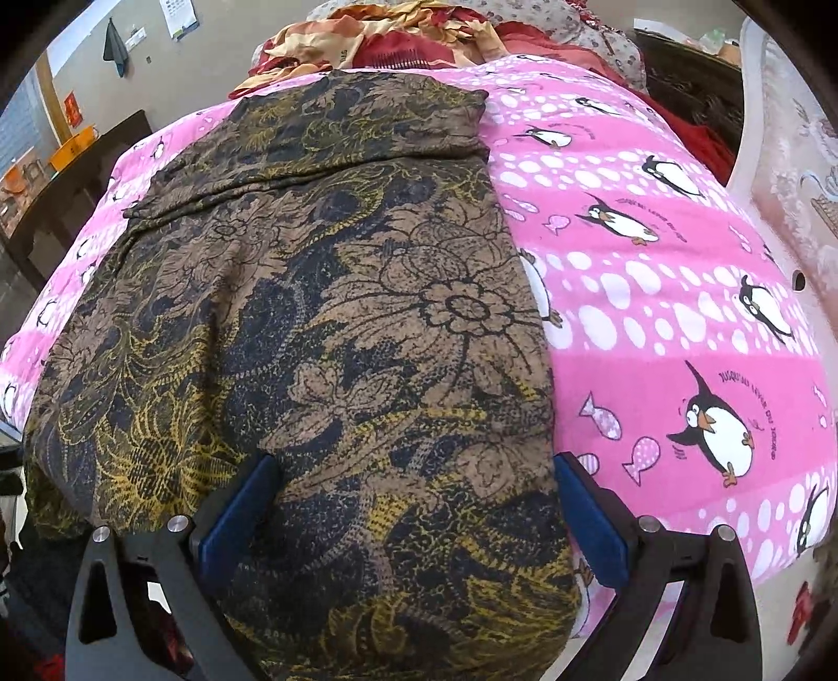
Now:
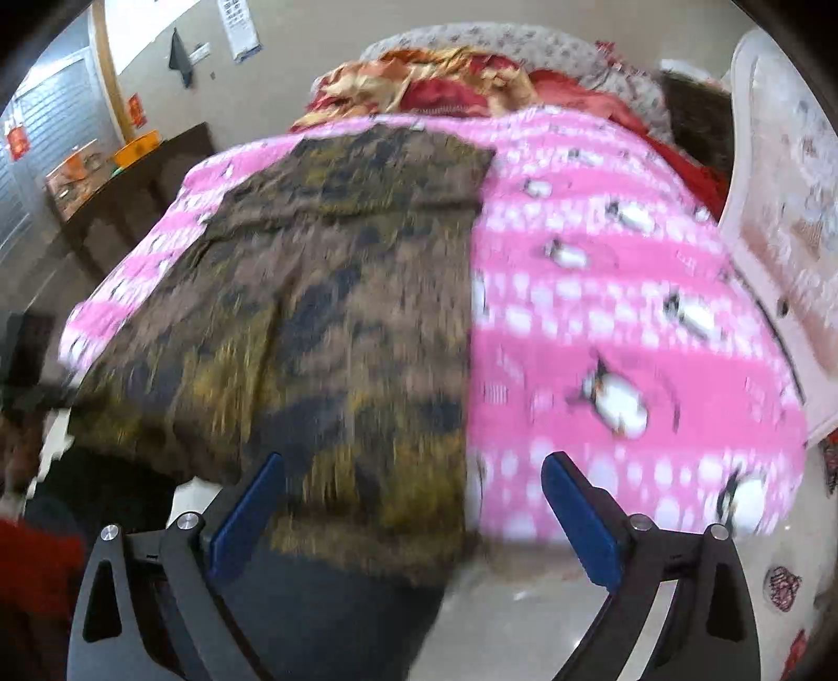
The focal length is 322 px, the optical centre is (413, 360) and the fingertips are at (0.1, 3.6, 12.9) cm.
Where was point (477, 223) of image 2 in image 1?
[490, 176]
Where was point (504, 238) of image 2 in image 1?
[533, 196]
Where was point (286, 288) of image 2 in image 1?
[224, 290]
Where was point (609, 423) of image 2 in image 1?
[718, 464]
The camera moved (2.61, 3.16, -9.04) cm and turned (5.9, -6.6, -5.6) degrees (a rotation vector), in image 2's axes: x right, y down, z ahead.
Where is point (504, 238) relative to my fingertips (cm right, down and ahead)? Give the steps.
In image 1: (533, 196)
Lens distortion: too large to triangulate
Estimated depth ~ 26.9 cm
Right of the camera ~ 8.2 cm
Down from the camera ~ -11.1 cm
Offset = (right, down, depth) - fingertips = (8.2, -11.1, 26.9) - (0.1, 3.6, 12.9) = (8.1, -14.7, 14.0) cm
Would the fingertips close on that exact spot? no
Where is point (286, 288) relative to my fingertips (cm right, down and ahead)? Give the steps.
In image 1: (224, 290)
Lens distortion: too large to triangulate
Estimated depth ~ 25.3 cm
Right of the camera ~ -10.7 cm
Down from the camera ~ -6.1 cm
Offset = (right, down, depth) - fingertips = (-10.7, -6.1, 25.3) - (0.1, 3.6, 12.9) = (-10.8, -9.7, 12.4) cm
Would the fingertips close on that exact spot? no
